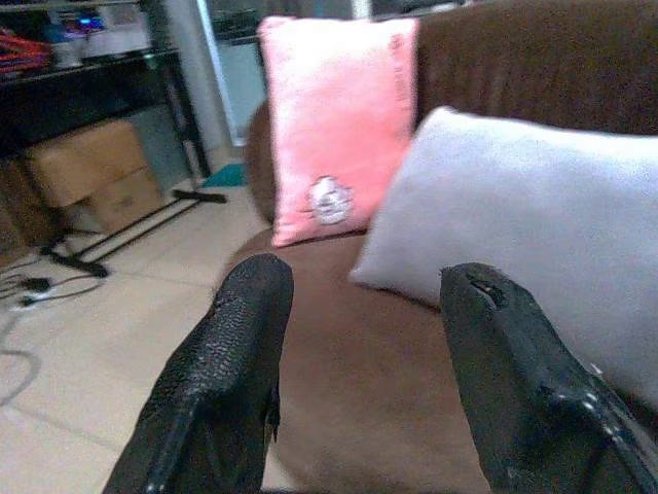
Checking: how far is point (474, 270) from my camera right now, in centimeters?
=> 9.0 cm
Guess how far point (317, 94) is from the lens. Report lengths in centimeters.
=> 67.6 cm
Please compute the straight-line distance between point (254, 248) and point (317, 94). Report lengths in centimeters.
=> 29.7 cm
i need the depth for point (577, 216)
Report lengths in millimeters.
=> 386 mm
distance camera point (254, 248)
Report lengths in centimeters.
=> 78.0 cm
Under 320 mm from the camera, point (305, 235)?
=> no
